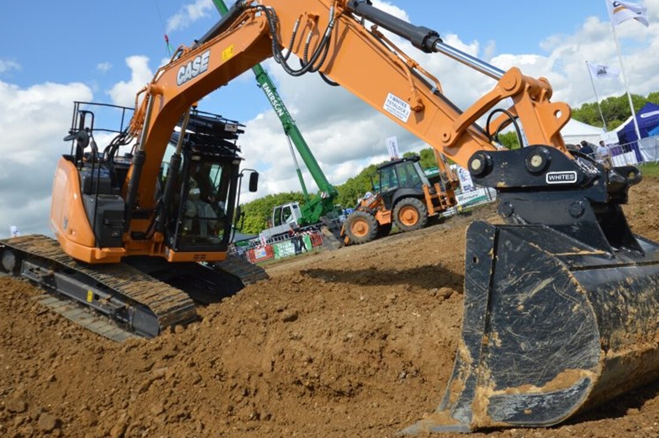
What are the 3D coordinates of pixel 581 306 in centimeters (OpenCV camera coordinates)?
(137, 48, 329)

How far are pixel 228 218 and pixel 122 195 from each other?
1441 mm

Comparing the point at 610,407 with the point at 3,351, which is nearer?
the point at 610,407

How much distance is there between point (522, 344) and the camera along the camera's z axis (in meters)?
3.48

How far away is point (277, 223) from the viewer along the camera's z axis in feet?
130

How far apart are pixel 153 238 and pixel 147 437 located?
3.56 meters

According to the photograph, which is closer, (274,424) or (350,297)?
(274,424)

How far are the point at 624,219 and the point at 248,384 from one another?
3430mm

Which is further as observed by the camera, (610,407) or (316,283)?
(316,283)

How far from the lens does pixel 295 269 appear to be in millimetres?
18229

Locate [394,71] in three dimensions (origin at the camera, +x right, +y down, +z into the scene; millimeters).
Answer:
(551, -1240, 5039)

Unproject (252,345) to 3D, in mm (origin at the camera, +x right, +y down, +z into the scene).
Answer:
(-729, 1199, 5833)

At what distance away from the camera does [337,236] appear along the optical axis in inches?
1014

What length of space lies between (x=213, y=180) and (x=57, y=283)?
245 centimetres

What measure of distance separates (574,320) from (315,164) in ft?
89.1

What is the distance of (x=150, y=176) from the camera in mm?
8062

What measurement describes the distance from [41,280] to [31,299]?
10.6 inches

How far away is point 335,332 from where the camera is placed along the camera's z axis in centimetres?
543

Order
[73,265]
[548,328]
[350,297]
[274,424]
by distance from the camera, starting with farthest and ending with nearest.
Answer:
[73,265], [350,297], [274,424], [548,328]

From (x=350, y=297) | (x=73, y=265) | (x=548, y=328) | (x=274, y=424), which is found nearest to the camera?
(x=548, y=328)

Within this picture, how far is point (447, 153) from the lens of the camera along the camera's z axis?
182 inches

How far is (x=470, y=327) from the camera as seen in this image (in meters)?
3.71

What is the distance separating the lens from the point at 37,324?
25.9ft
